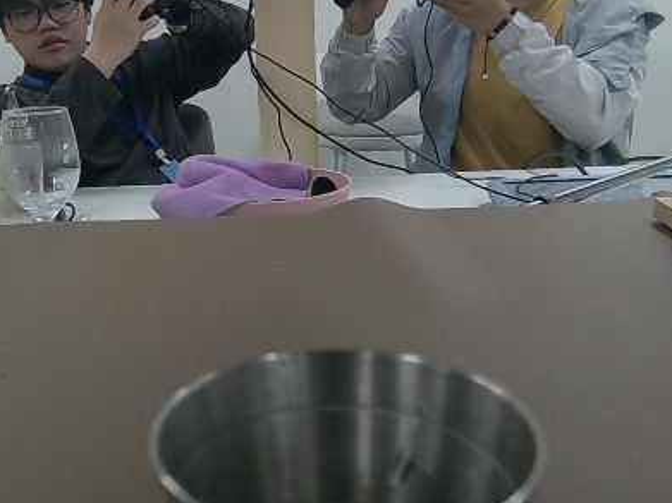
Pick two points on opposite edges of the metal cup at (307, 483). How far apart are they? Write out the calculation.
Physical size ≈ 4.3 cm
Opposite edges: (162, 483), (537, 483)
Size in pixels = 537 − 162 = 375 px
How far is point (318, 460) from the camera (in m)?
0.119
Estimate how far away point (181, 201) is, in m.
0.793
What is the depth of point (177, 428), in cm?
10.6
